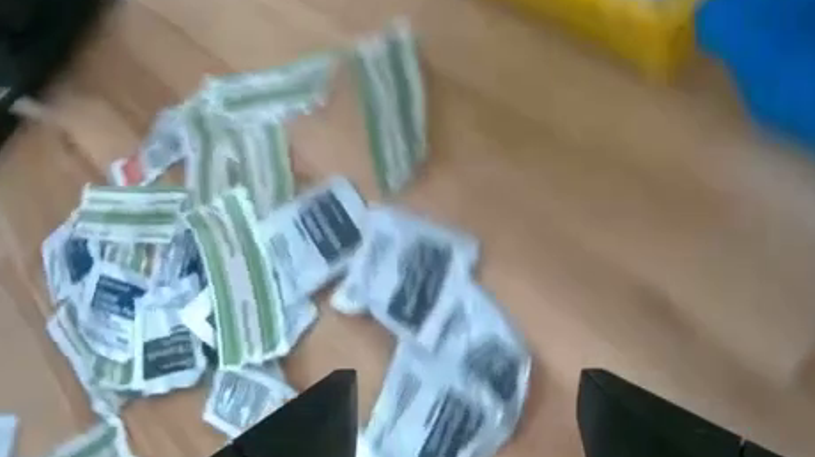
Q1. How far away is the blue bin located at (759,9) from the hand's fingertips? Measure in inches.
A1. 5.2 inches

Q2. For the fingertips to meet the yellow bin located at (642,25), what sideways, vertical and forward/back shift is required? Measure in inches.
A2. Right by 2.1 inches / up by 2.8 inches / forward by 3.6 inches

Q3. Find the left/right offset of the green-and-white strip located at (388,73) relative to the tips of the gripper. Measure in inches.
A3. Left by 1.0 inches

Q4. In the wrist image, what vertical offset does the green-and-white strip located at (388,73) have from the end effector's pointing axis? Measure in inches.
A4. Up by 2.3 inches

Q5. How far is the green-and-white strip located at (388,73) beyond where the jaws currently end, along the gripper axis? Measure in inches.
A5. 7.5 inches

